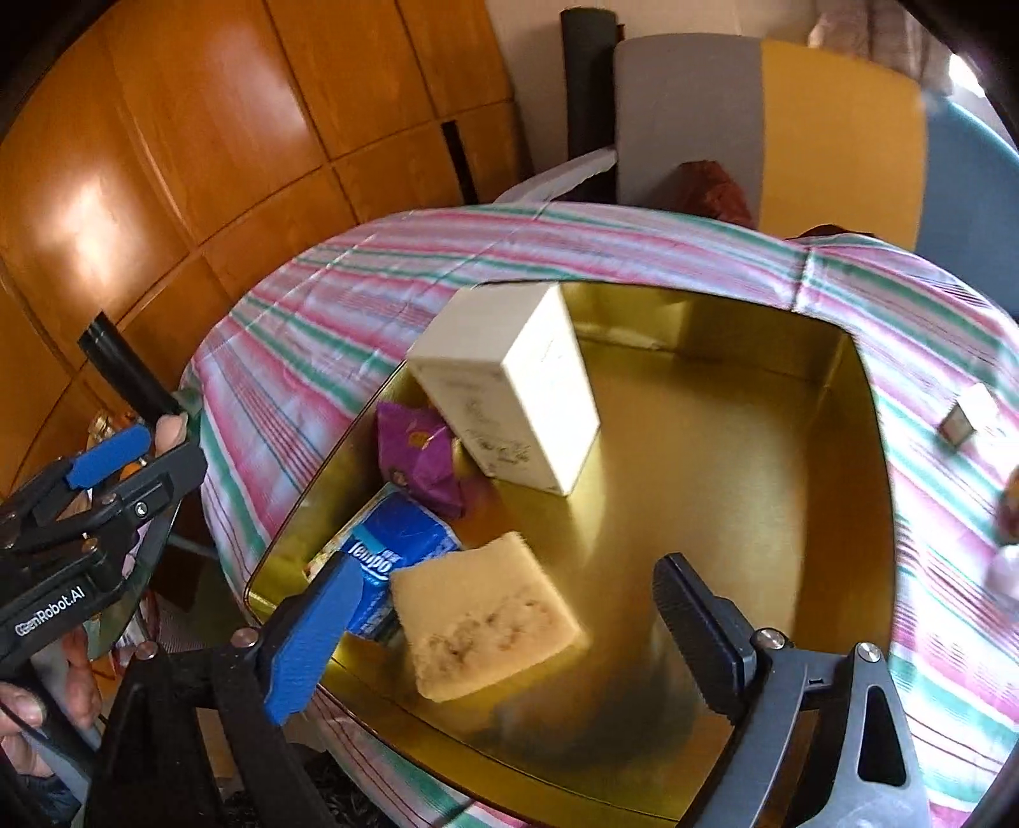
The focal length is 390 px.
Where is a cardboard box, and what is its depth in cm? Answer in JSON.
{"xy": [497, 360], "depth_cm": 13.4}
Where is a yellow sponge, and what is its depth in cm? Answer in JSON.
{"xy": [483, 616], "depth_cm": 14.8}
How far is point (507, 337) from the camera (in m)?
0.14
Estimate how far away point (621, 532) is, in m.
0.19
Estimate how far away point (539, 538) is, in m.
0.20
